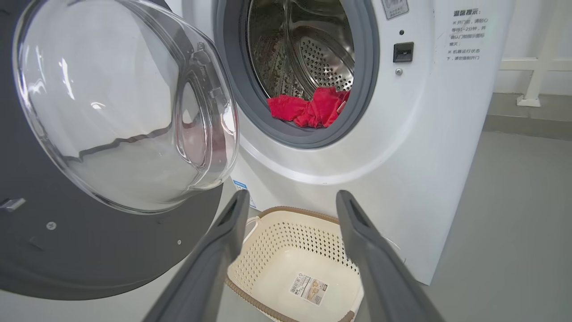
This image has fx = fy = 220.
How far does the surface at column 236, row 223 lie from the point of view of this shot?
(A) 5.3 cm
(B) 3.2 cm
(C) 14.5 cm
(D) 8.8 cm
D
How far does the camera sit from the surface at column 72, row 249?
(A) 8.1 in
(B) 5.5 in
A
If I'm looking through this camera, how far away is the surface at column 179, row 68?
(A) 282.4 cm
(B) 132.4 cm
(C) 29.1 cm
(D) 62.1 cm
C
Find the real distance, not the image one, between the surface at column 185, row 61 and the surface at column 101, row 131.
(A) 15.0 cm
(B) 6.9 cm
A
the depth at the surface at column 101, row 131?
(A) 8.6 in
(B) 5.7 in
A
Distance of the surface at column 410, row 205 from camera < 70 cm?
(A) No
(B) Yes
B
